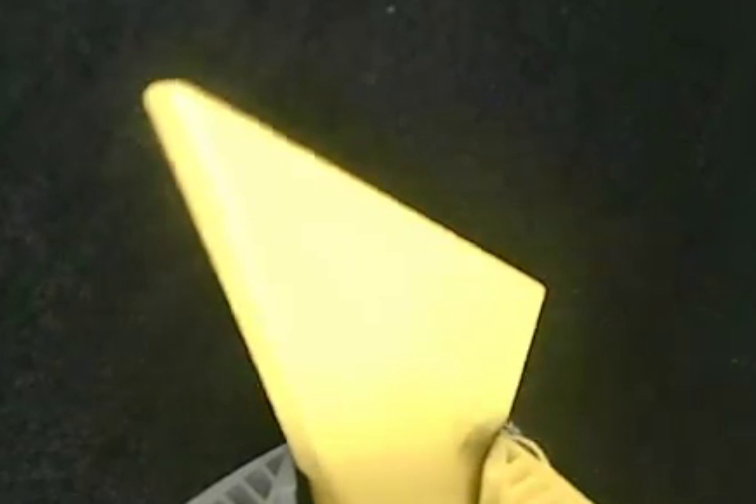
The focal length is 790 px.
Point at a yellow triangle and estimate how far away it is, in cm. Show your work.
Position in the image: (388, 331)
Opposite edges: (269, 396), (539, 285)
Span in pixels = √((539 − 269)² + (396 − 285)²) = 292 px
Actual span ≈ 4.6 cm
Distance = focal length × actual span ÷ span in pixels = 790 × 4.6 ÷ 292 = 12.4 cm
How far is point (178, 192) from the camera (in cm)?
11.1
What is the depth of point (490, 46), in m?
0.110
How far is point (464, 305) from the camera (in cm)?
12.3
